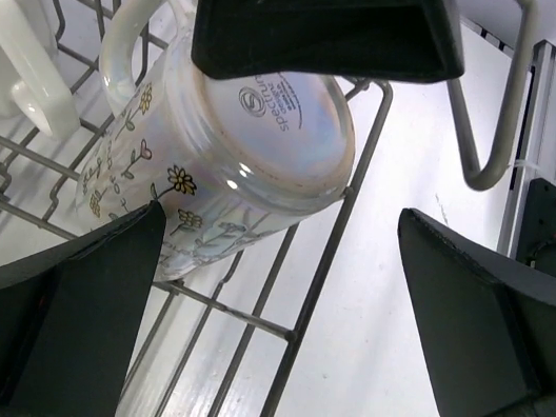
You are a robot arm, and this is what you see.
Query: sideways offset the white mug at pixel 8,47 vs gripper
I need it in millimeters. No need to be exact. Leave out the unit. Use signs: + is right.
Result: -115
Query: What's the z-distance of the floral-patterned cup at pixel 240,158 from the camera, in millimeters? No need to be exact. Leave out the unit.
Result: 131
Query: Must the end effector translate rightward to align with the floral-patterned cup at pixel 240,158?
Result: No
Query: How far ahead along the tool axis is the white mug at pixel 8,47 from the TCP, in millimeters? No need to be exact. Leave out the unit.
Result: 63
